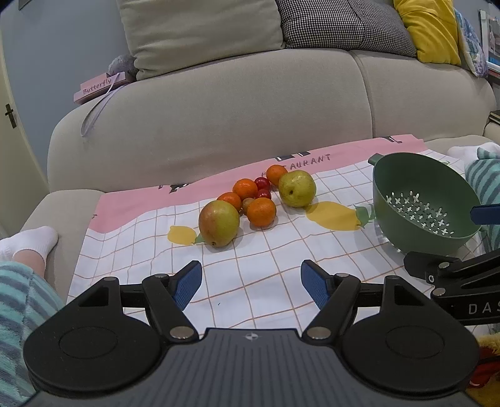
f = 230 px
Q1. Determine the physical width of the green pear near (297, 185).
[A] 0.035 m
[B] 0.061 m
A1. [B] 0.061 m

